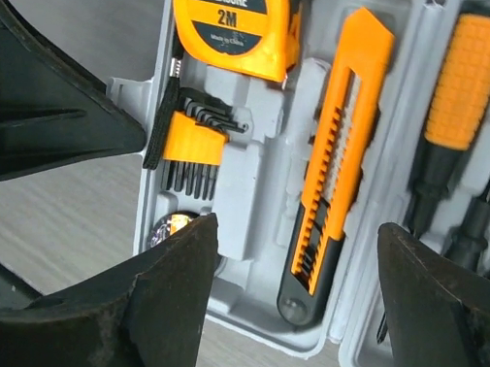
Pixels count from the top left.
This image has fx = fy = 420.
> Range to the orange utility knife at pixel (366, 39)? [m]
About 0.180 metres
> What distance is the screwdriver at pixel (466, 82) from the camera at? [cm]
About 17.0 centimetres
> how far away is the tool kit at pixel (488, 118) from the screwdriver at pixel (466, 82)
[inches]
About 0.9 inches
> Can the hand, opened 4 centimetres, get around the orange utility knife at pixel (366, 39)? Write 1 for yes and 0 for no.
1
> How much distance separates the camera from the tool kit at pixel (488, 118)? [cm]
About 18.1 centimetres
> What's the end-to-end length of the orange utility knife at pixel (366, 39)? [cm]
About 15.6 centimetres
